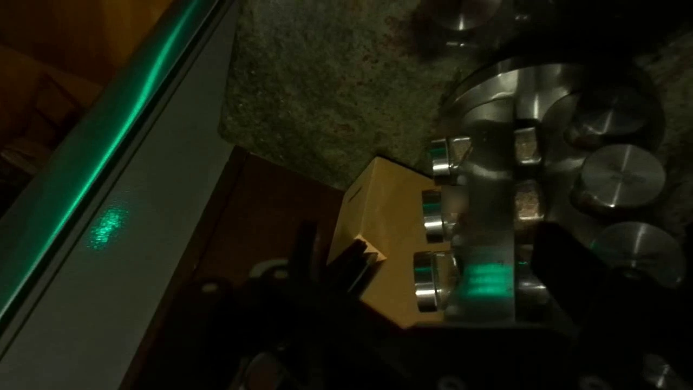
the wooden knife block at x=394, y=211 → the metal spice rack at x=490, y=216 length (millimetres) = 162
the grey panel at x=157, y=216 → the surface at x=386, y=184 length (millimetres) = 270
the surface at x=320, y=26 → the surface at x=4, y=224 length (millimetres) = 393
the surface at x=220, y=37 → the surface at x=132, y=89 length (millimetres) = 177
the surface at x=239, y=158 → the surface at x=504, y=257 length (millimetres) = 364
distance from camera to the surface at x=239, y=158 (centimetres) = 51.8
